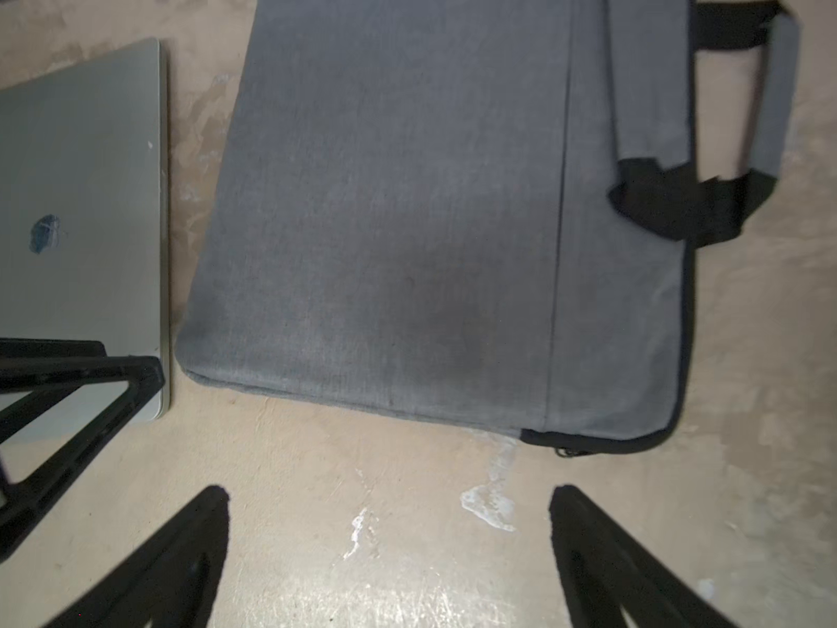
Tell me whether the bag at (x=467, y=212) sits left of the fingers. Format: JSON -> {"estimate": false}
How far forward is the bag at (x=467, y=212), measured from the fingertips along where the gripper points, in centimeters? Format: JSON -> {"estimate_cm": 15.0}
